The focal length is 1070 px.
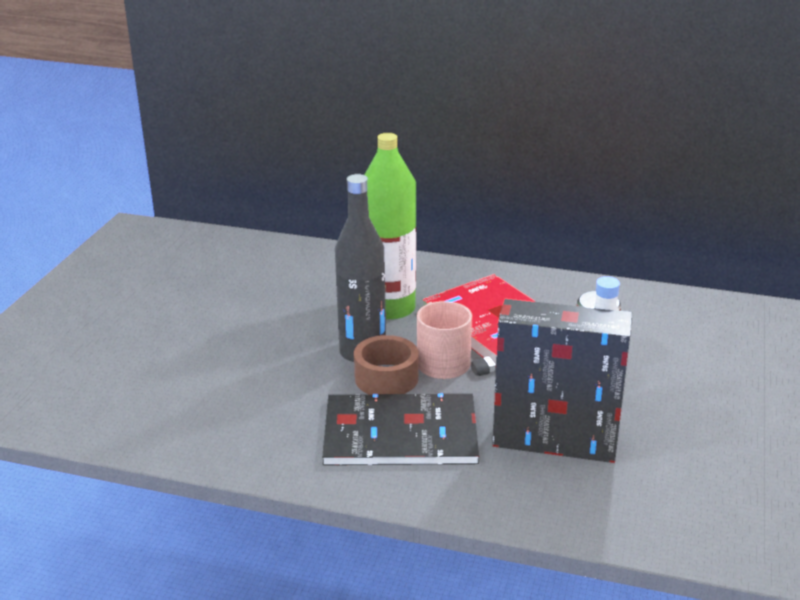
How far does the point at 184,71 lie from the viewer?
2.142 m

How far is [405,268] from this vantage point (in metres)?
1.766

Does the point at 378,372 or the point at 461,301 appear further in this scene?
the point at 461,301

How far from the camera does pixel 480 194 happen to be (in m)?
2.092

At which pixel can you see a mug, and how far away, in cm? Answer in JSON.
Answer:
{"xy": [444, 345], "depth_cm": 162.5}

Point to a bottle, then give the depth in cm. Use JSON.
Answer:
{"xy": [359, 273], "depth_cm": 161.2}

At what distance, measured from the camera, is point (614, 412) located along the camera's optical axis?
1435mm

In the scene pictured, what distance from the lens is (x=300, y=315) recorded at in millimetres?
1820

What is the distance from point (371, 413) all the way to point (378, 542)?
0.931 metres

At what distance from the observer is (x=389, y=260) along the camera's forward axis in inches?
68.83

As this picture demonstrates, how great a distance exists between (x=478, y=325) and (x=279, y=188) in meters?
0.663

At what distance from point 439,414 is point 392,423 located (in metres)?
0.071

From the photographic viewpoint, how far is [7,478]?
261.0 centimetres

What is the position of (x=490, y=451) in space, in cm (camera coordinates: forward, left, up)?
(150.3, -12.7, -21.3)

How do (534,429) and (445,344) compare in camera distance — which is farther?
(445,344)

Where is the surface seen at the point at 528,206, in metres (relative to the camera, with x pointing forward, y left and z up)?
(2.076, -0.249, 0.181)

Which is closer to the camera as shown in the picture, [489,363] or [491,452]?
[491,452]

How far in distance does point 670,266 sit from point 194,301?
899 mm

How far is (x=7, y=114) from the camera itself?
15.485ft
